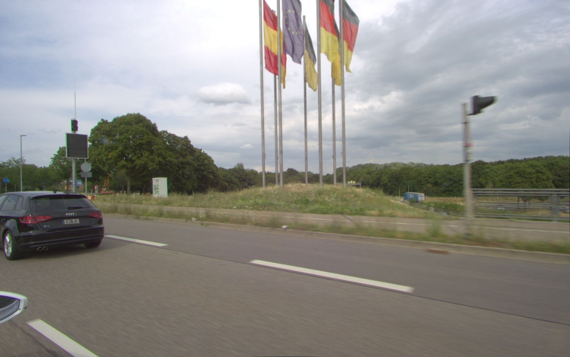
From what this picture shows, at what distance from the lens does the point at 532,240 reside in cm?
716

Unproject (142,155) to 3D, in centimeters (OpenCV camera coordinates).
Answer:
(-2030, -392, 4127)

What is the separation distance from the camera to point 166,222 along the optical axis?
1259cm

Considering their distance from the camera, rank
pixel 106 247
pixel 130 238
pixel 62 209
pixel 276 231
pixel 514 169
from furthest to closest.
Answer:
pixel 514 169 → pixel 276 231 → pixel 130 238 → pixel 106 247 → pixel 62 209

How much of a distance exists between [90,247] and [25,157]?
86.4 metres

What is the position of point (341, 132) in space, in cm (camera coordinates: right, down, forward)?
(538, -476, 2791)

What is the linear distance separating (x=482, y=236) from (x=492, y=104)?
312 cm

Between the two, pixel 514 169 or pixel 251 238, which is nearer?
pixel 251 238

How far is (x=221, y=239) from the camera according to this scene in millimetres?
8585

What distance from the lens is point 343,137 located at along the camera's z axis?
2779 cm

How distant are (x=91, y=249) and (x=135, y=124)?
4118 centimetres

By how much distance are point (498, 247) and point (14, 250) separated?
1047 centimetres

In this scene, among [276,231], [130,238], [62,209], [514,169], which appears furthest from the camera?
[514,169]

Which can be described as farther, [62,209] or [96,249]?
[96,249]

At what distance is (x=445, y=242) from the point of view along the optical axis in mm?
7342

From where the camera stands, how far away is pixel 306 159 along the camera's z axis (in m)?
33.2

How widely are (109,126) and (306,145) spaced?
28.1 meters

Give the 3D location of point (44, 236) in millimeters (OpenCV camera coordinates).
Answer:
(-4694, 977, 5673)

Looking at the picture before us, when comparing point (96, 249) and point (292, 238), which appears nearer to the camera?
point (96, 249)

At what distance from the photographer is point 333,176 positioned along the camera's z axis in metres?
31.3

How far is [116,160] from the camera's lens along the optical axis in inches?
1561

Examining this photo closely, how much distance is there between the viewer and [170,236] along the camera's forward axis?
9.19m

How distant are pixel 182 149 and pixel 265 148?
30594mm
